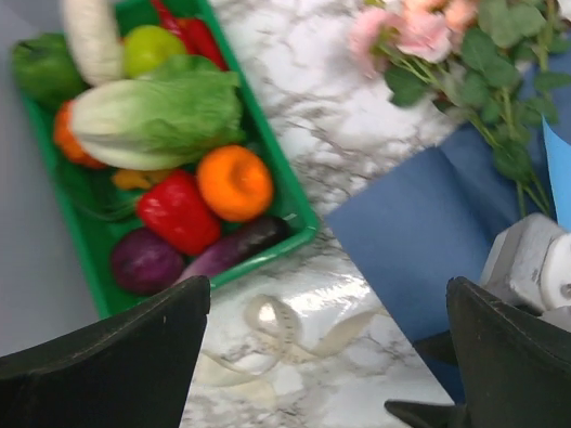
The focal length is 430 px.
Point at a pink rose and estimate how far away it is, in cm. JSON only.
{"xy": [426, 35], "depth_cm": 46.6}
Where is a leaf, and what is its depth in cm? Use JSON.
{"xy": [479, 49], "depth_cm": 44.8}
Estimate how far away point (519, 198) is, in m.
0.47
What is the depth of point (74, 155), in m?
0.47
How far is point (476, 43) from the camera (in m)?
0.45
